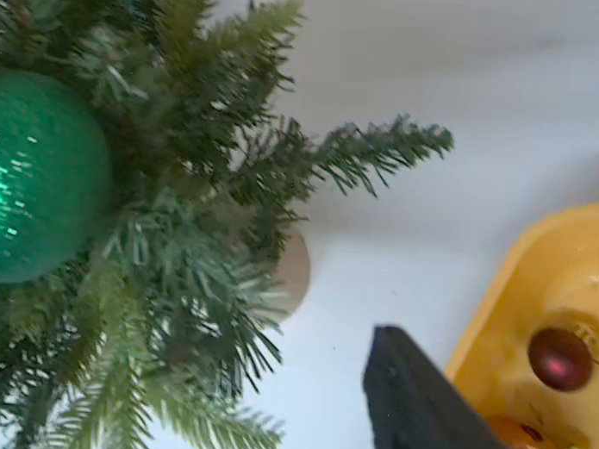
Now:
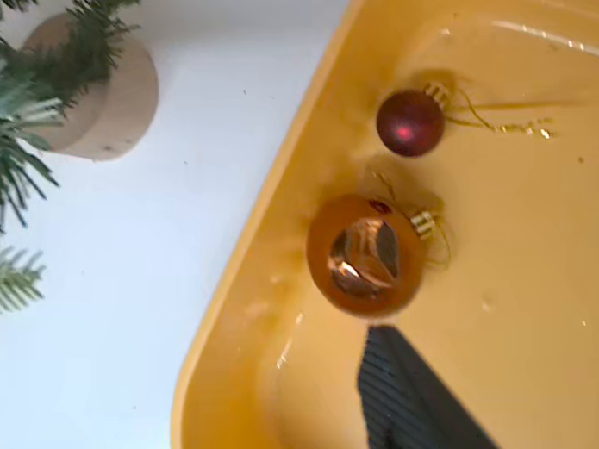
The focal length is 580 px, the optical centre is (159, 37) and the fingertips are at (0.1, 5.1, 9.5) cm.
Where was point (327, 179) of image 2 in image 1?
[480, 397]
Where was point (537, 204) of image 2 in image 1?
out of view
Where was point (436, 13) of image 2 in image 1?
[583, 262]
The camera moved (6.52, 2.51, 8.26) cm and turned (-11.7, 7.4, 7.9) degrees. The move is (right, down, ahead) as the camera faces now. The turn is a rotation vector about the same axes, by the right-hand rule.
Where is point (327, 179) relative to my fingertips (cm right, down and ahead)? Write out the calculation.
Same point in image 1: (480, 397)
Lens distortion: small
With the camera's turn undone = (480, 397) rotated by (11.7, -7.4, -7.9) degrees = (397, 200)
Parallax in x = 397 - 327 = 70 px
Pixels from centre = 397 - 159 = 238 px
Depth = (focal length * move right - pixels from centre * move ahead) / parallax = (580 * 6.52 - 238 * 8.26) / 70 = (3781.6 - 1965.88) / 70 = 1815.72 / 70 = 25.9 cm
Right of the camera ≈ 7.5 cm
Down from the camera ≈ 5.9 cm
From the fingertips = (right, down, depth) - fingertips = (7.5, 5.9, 25.9) - (0.1, 5.1, 9.5) = (7.4, 0.8, 16.4) cm
If I closed now, would that point be between the fingertips? no
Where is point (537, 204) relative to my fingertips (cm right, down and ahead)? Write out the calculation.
Same point in image 1: out of view, so can't triangulate
Estimated depth ≈ 23.8 cm
Right of the camera ≈ 15.5 cm
Down from the camera ≈ 6.4 cm
From the fingertips = (right, down, depth) - fingertips = (15.5, 6.4, 23.8) - (0.1, 5.1, 9.5) = (15.4, 1.3, 14.3) cm
If I closed now, would that point be between the fingertips? no
